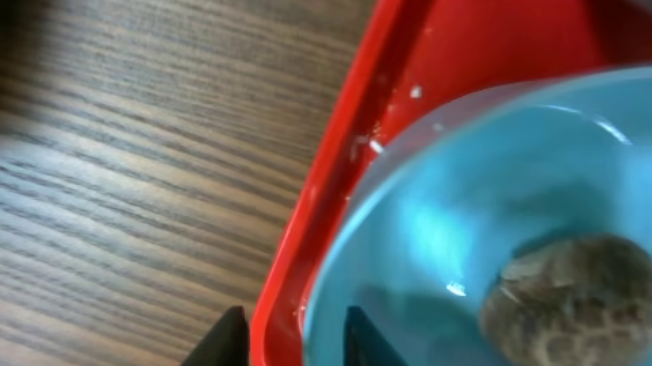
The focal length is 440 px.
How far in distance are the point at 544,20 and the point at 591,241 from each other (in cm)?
6.0

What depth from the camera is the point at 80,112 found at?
12.2 centimetres

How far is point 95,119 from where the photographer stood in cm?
12.3

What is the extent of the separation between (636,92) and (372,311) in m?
0.083

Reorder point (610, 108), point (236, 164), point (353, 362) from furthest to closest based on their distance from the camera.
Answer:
point (236, 164), point (610, 108), point (353, 362)

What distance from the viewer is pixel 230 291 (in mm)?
149

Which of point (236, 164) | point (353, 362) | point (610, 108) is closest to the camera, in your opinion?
point (353, 362)

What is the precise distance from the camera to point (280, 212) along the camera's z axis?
0.137 meters

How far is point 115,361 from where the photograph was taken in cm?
16.1

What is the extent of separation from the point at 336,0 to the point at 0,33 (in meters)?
0.092

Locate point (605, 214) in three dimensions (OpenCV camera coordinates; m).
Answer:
(0.077, 0.009, 0.125)

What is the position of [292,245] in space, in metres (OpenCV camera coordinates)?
(-0.011, 0.020, 0.139)

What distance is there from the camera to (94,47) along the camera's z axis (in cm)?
11.6

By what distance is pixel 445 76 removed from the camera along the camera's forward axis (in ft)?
0.391

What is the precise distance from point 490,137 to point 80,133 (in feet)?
0.378

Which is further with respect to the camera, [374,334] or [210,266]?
[210,266]

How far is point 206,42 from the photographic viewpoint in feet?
0.382

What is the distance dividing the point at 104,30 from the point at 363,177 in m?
0.082

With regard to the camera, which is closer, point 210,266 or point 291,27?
point 291,27

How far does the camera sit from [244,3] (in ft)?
0.370

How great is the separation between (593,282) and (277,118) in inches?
3.75

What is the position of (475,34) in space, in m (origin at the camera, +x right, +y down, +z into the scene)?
(0.039, -0.039, 0.116)
